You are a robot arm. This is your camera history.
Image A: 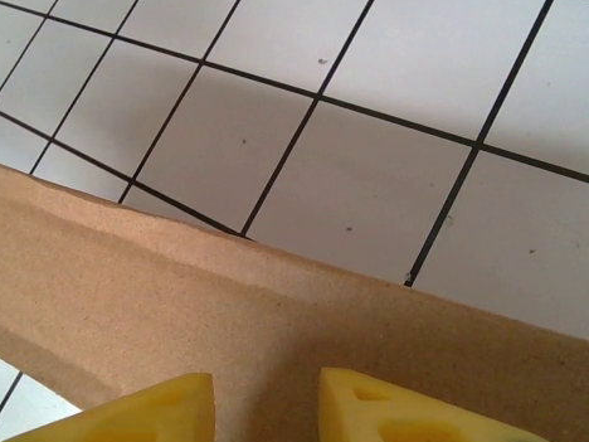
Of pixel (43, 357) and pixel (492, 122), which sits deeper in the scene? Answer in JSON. {"result": "pixel (492, 122)"}
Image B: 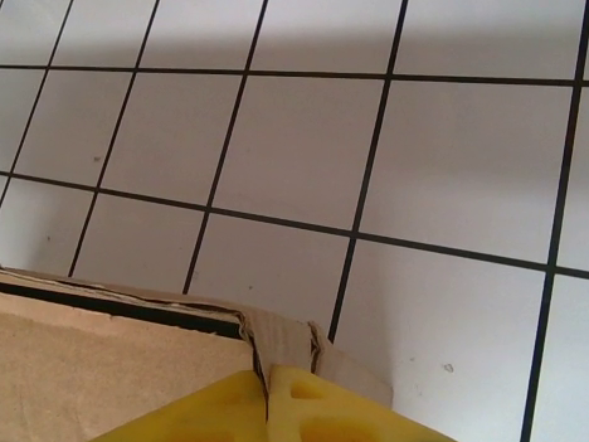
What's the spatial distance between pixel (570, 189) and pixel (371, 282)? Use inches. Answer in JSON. {"result_in": 4.3}
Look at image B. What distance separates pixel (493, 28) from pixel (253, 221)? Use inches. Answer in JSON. {"result_in": 7.1}
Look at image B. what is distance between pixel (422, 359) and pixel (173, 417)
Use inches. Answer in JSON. {"result_in": 8.3}
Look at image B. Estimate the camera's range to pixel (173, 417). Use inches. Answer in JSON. {"result_in": 2.8}
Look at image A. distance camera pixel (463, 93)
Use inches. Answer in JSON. {"result_in": 11.0}
